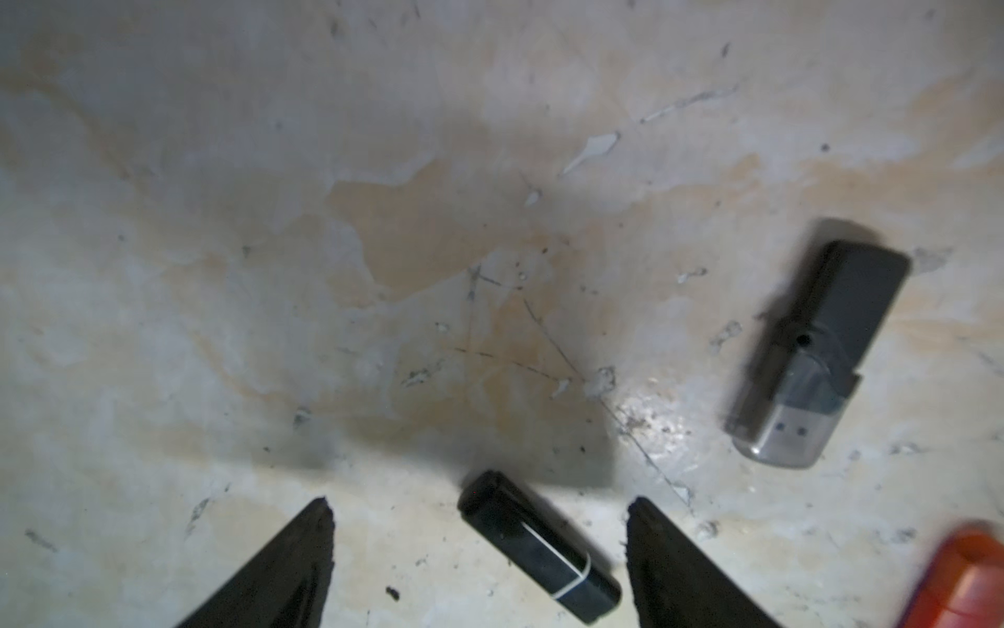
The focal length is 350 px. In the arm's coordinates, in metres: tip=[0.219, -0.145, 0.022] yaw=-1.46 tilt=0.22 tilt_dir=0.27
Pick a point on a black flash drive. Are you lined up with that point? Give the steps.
Black flash drive: pixel (803, 384)
Going straight down, the gripper lands at: (494, 496)
Error right in the picture ~ 0.075 m
Error up in the picture ~ 0.035 m
Picture right, in the arm's axes = (cos(yaw), sin(yaw)) = (cos(-1.46), sin(-1.46)) = (0.111, -0.994)
Picture up, in the arm's axes = (-sin(yaw), cos(yaw)) = (0.994, 0.111)
Move = error right * picture right + error up * picture up = 0.075 * (0.111, -0.994) + 0.035 * (0.994, 0.111) = (0.043, -0.071) m
Goal = tip + move = (0.219, -0.145) + (0.043, -0.071) = (0.262, -0.216) m
Length of the move = sqrt(0.043**2 + (-0.071)**2) = 0.083 m
Lined up (within 0.02 m)? 0.083 >= 0.02, so no
